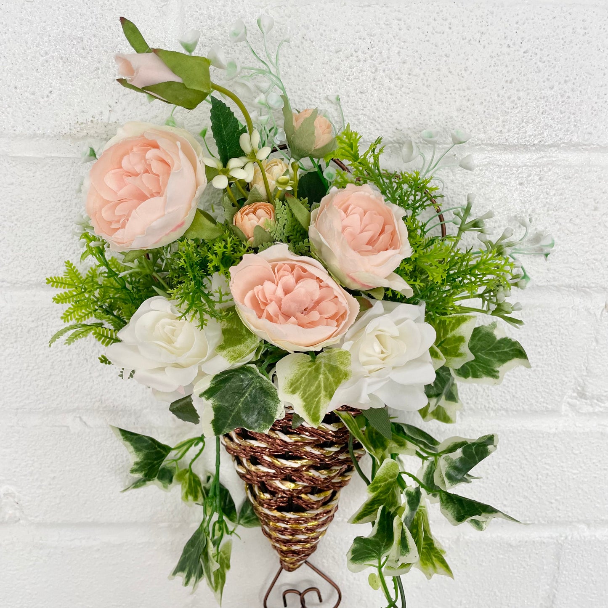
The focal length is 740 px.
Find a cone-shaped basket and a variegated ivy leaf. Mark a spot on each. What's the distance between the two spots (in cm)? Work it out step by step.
Cone-shaped basket: pixel (294, 480), depth ≈ 49.3 cm
Variegated ivy leaf: pixel (237, 401), depth ≈ 42.3 cm
Gap across the image ≈ 7.0 cm
Depth gap = 49.3 - 42.3 = 7.0 cm
Straight-line distance = sqrt(gap across the image^2 + depth gap^2) = sqrt(7.0^2 + 7.0^2) = 9.9 cm
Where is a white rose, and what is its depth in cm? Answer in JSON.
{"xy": [168, 349], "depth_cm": 41.7}
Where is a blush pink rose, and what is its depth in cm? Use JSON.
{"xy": [144, 187], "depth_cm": 40.2}
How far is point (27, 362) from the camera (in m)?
0.563
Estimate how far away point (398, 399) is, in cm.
42.4
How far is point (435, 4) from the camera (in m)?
0.506
